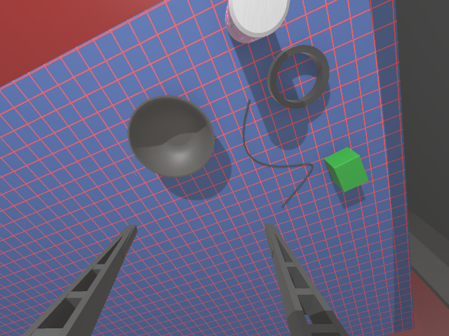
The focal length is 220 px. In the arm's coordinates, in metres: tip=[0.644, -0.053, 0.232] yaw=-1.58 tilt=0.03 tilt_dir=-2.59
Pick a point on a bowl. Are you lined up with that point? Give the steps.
Bowl: at (170, 136)
Spot straight below the gripper: (212, 104)
Error right in the image ≈ -0.079 m
Error up in the image ≈ -0.058 m
Image right, in the arm's axes = (cos(yaw), sin(yaw)) = (cos(-1.58), sin(-1.58)) = (-0.009, -1.000)
Image up, in the arm's axes = (-sin(yaw), cos(yaw)) = (1.000, -0.009)
Move = error right × image right + error up × image up = -0.079 × (-0.009, -1.000) + (-0.058) × (1.000, -0.009) = (-0.057, 0.080) m
Target = tip + move = (0.644, -0.053) + (-0.057, 0.080) = (0.587, 0.027) m
Length of the move = √((-0.057)² + 0.080²) = 0.098 m
Lined up (within 0.02 m)? 0.098 ≥ 0.02, so no
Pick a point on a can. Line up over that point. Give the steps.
Can: at (254, 18)
Spot straight below the gripper: (212, 104)
Error right in the image ≈ 0.051 m
Error up in the image ≈ 0.113 m
Image right, in the arm's axes = (cos(yaw), sin(yaw)) = (cos(-1.58), sin(-1.58)) = (-0.009, -1.000)
Image up, in the arm's axes = (-sin(yaw), cos(yaw)) = (1.000, -0.009)
Move = error right × image right + error up × image up = 0.051 × (-0.009, -1.000) + 0.113 × (1.000, -0.009) = (0.113, -0.052) m
Target = tip + move = (0.644, -0.053) + (0.113, -0.052) = (0.757, -0.105) m
Length of the move = √(0.113² + (-0.052)²) = 0.124 m
Lined up before moving (within 0.02 m)? 0.124 ≥ 0.02, so no
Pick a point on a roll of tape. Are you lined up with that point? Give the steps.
Roll of tape: at (319, 80)
Spot straight below the gripper: (212, 104)
Error right in the image ≈ 0.181 m
Error up in the image ≈ 0.041 m
Image right, in the arm's axes = (cos(yaw), sin(yaw)) = (cos(-1.58), sin(-1.58)) = (-0.009, -1.000)
Image up, in the arm's axes = (-sin(yaw), cos(yaw)) = (1.000, -0.009)
Move = error right × image right + error up × image up = 0.181 × (-0.009, -1.000) + 0.041 × (1.000, -0.009) = (0.039, -0.181) m
Target = tip + move = (0.644, -0.053) + (0.039, -0.181) = (0.683, -0.234) m
Length of the move = √(0.039² + (-0.181)²) = 0.185 m
Lined up (within 0.02 m)? 0.185 ≥ 0.02, so no
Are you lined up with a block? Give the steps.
Block: at (346, 169)
Spot straight below the gripper: (212, 104)
Error right in the image ≈ 0.250 m
Error up in the image ≈ -0.111 m
Image right, in the arm's axes = (cos(yaw), sin(yaw)) = (cos(-1.58), sin(-1.58)) = (-0.009, -1.000)
Image up, in the arm's axes = (-sin(yaw), cos(yaw)) = (1.000, -0.009)
Move = error right × image right + error up × image up = 0.250 × (-0.009, -1.000) + (-0.111) × (1.000, -0.009) = (-0.113, -0.249) m
Target = tip + move = (0.644, -0.053) + (-0.113, -0.249) = (0.531, -0.302) m
Length of the move = √((-0.113)² + (-0.249)²) = 0.273 m
Lined up (within 0.02 m)? 0.273 ≥ 0.02, so no
